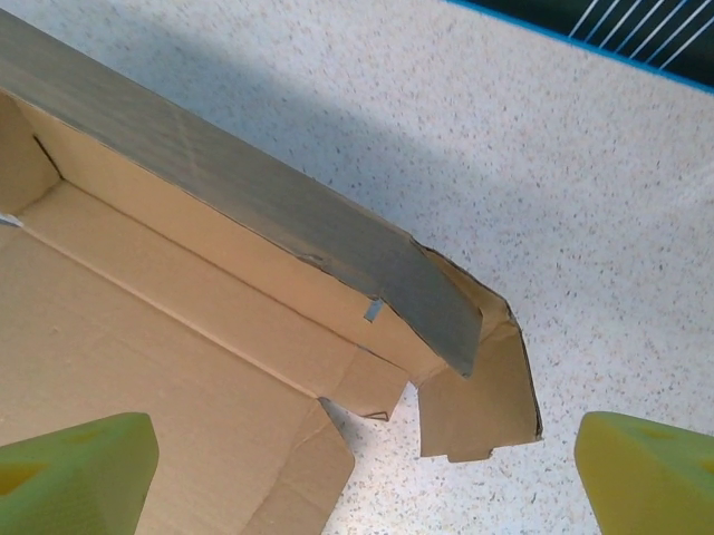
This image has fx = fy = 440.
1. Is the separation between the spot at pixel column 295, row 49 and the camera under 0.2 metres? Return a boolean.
False
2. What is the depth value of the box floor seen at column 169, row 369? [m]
0.321 metres.
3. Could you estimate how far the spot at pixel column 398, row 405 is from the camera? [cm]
33.7 centimetres.
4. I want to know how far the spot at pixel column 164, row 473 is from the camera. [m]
0.301 metres.
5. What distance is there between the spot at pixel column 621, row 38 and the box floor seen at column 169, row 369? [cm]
55.7 centimetres.
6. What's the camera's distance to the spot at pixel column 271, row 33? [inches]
16.5 inches.
